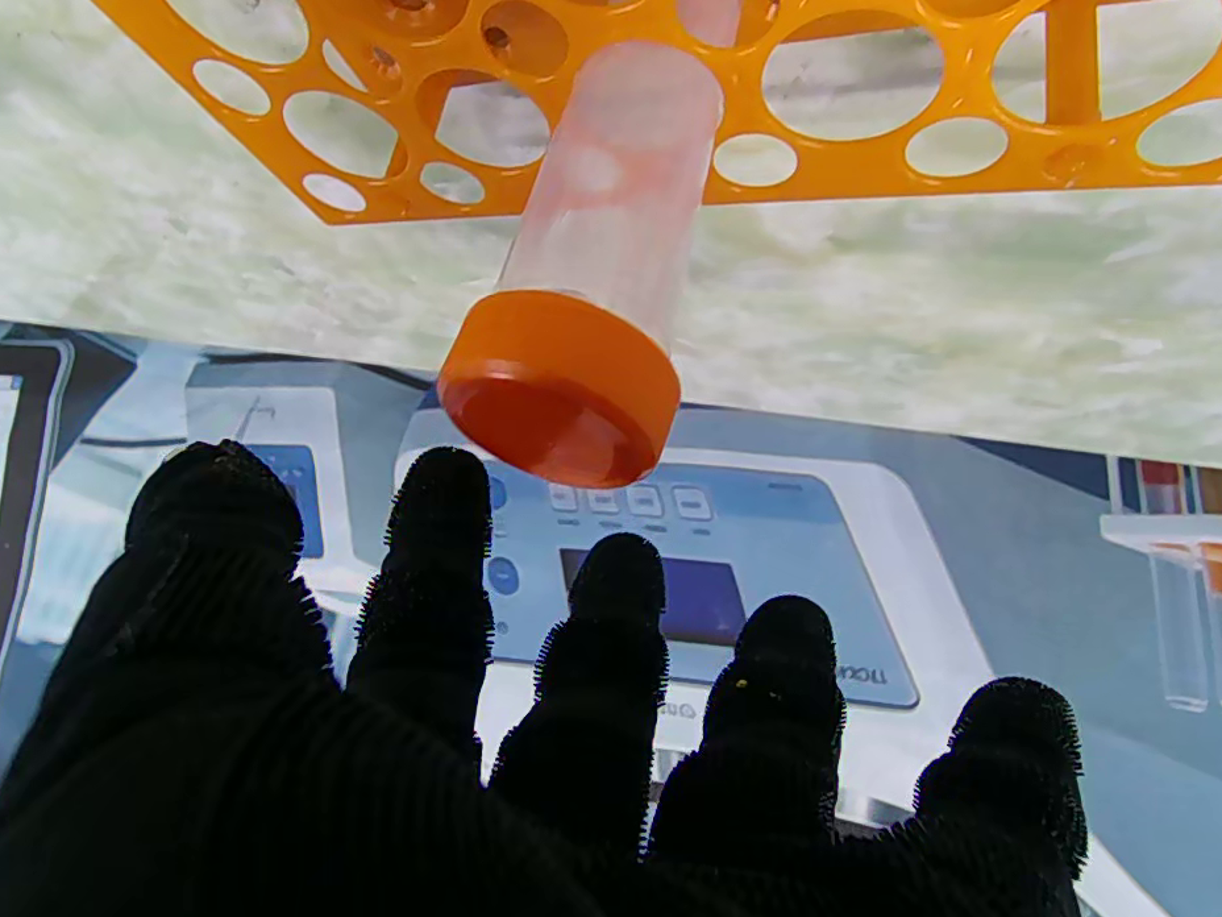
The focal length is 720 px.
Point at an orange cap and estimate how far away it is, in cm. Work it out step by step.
Position in the image: (560, 384)
Edges: (453, 344), (668, 430)
Size in the image = sqrt((668 - 453)**2 + (430 - 344)**2) = 232 px
Real size ~ 3.2 cm
Depth = focal length * real size / size in the image = 720 * 3.2 / 232 = 9.9 cm
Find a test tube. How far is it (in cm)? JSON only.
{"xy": [1180, 634], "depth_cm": 53.2}
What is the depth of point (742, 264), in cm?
27.0
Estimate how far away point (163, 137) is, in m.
0.28
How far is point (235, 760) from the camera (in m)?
0.05
